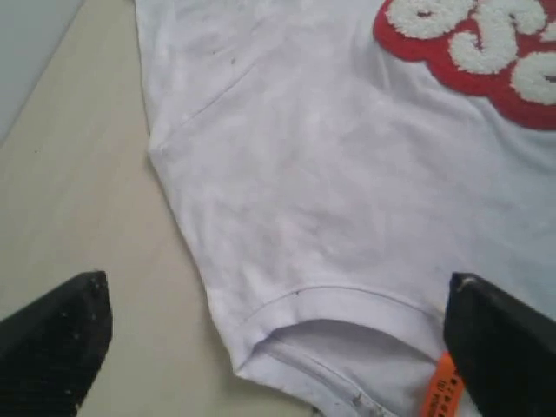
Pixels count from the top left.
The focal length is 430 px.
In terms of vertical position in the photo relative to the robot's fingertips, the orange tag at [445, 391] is further down.
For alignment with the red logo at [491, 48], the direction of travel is right.
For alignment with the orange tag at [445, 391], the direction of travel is right.
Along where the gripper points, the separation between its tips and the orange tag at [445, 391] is 5.0 cm.
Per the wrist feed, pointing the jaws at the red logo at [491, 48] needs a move up.
